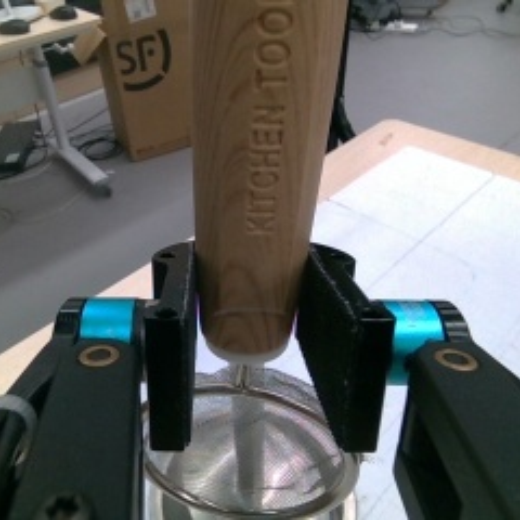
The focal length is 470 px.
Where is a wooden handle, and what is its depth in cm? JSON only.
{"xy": [265, 42], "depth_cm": 7.6}
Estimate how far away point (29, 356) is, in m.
0.474
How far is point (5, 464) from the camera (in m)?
0.059
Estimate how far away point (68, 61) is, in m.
2.520
